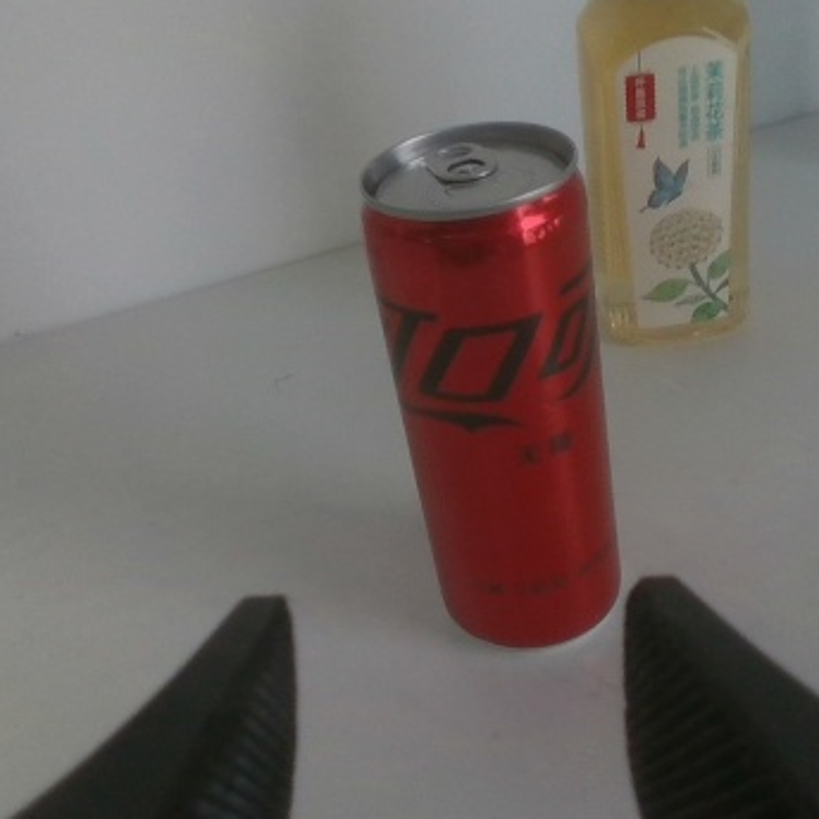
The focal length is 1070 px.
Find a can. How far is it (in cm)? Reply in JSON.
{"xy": [494, 389], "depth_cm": 25.5}
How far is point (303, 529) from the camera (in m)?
0.383
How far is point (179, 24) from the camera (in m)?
0.512
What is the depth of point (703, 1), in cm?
37.3
